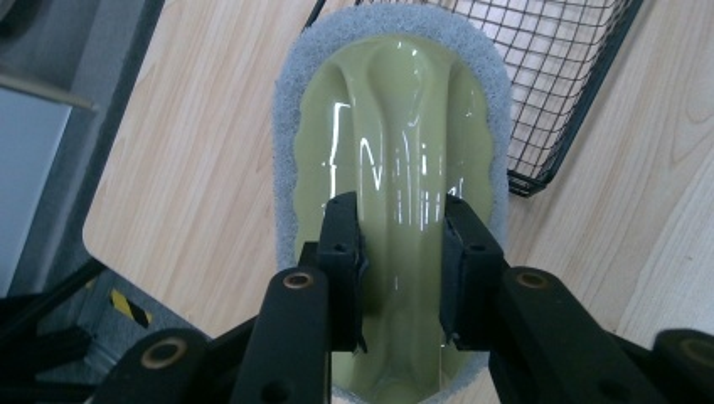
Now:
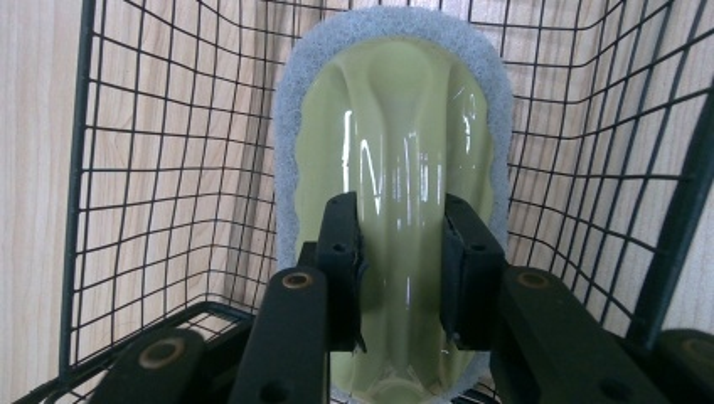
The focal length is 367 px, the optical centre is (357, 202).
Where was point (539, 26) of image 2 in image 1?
out of view
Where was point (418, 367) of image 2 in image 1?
moved
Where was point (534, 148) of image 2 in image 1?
[575, 52]
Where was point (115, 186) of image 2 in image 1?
hidden
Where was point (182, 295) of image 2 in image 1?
hidden
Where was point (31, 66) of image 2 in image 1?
out of view
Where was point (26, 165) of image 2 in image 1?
[240, 32]
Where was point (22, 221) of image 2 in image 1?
[225, 67]
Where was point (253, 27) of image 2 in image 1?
out of view
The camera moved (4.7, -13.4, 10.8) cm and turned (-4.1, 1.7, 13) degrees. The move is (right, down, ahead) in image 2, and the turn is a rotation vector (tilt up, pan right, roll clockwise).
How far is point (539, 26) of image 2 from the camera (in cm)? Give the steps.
Match in image 1: out of view, so can't triangulate
Estimated depth ≈ 13.7 cm
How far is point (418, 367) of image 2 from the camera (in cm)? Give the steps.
Match in image 1: it moved, so can't triangulate
Estimated depth ≈ 9.0 cm
